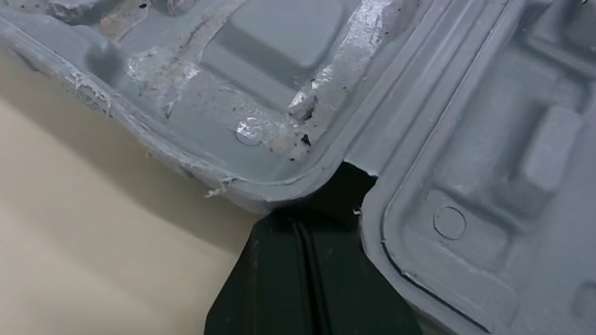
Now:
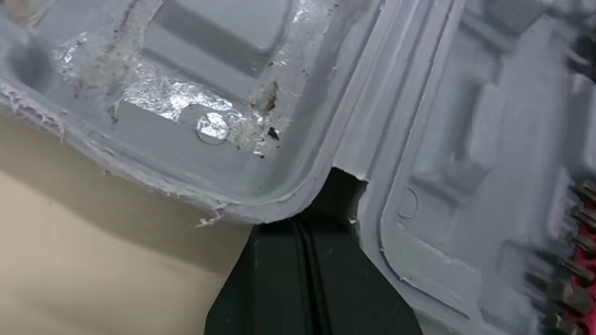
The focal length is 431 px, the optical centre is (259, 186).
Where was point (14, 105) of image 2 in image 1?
moved
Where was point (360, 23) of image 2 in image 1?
moved
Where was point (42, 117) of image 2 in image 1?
moved
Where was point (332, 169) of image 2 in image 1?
moved
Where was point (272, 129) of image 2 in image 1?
moved
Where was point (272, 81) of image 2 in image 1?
moved
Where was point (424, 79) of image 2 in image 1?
moved
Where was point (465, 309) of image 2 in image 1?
moved
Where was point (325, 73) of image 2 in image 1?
moved
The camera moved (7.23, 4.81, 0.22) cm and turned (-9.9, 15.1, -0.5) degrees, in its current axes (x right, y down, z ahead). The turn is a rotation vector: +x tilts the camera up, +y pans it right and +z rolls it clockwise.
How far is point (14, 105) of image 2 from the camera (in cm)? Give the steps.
Match in image 1: it moved, so can't triangulate
Depth ≈ 7.2 cm
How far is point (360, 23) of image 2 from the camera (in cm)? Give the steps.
Match in image 1: it moved, so can't triangulate
Depth ≈ 9.7 cm
